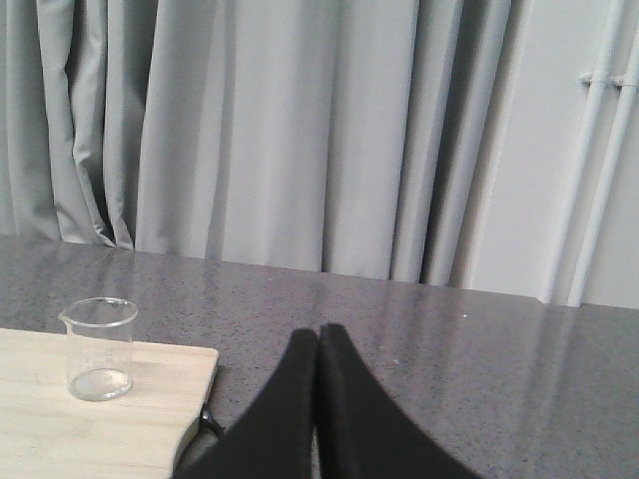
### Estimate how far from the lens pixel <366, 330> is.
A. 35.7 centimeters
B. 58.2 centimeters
B. 58.2 centimeters

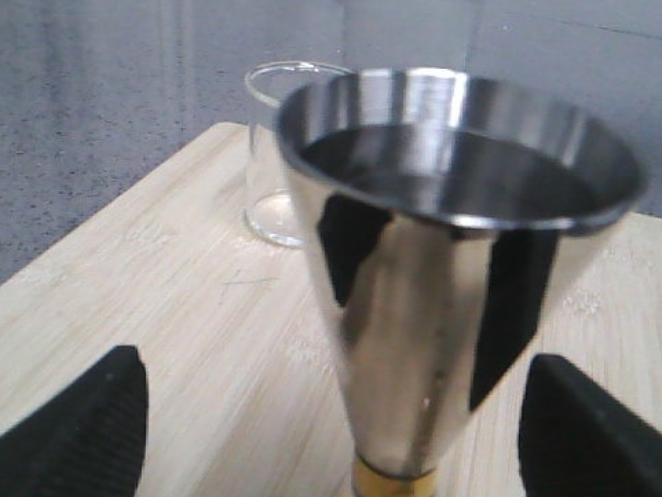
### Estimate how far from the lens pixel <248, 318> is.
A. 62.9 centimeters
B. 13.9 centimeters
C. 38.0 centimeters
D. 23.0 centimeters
D. 23.0 centimeters

